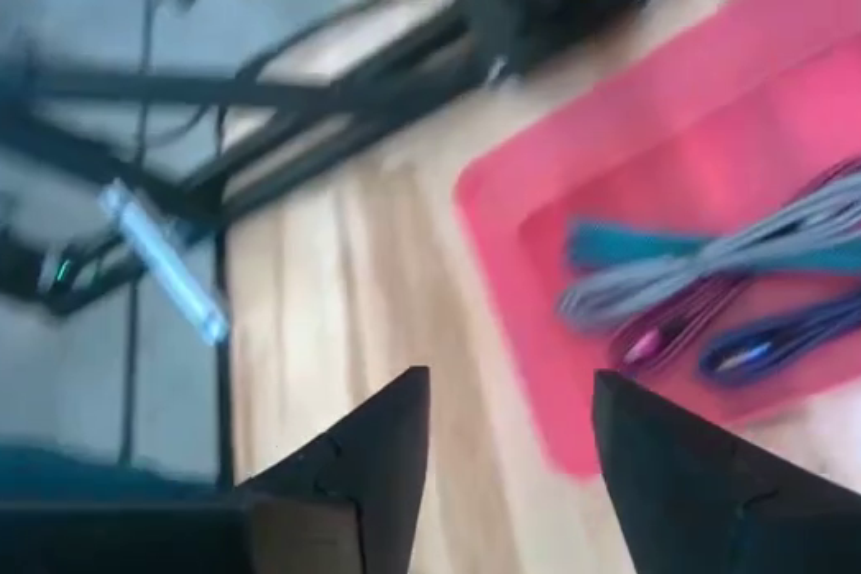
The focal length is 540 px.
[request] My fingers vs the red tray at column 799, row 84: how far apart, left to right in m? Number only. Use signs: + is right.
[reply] 0.179
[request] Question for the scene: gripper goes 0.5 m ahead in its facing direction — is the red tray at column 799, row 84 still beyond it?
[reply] Nope
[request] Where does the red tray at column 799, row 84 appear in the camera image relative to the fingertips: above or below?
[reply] Above
